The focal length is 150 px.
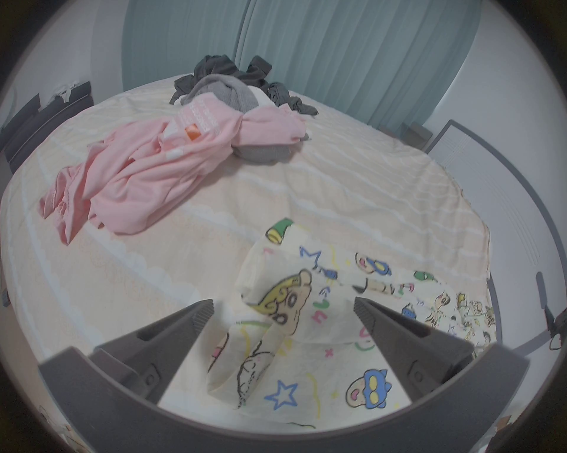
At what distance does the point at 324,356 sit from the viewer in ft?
0.30

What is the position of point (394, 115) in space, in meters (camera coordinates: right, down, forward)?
(1.045, -1.040, 1.023)

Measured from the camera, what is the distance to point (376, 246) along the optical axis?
0.19 m

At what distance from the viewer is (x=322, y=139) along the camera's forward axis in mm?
365

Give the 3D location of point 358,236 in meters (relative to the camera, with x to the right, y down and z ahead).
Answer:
(0.101, 0.014, 0.191)

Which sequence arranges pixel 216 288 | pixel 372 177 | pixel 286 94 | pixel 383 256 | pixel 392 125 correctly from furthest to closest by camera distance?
pixel 392 125
pixel 286 94
pixel 372 177
pixel 383 256
pixel 216 288

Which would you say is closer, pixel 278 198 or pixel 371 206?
pixel 278 198

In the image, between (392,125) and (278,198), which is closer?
(278,198)

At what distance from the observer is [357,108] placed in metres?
1.03

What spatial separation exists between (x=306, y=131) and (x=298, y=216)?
12.13 inches

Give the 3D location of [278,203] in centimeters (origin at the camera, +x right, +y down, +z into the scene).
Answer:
(-0.4, -2.8, 18.2)

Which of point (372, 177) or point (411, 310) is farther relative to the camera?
point (372, 177)

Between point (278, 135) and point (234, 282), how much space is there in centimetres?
19.0

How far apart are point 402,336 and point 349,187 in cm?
24.9

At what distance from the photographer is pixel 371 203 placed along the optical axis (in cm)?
25.1

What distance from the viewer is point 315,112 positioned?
48.1 centimetres

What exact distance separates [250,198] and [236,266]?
0.08 metres

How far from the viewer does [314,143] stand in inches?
12.67

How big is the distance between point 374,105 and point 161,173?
5.228 feet

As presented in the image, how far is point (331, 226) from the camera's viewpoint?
0.19 m

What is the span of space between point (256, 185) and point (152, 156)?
0.403 ft

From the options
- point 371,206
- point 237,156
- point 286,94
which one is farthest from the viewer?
point 286,94

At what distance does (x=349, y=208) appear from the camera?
221 mm
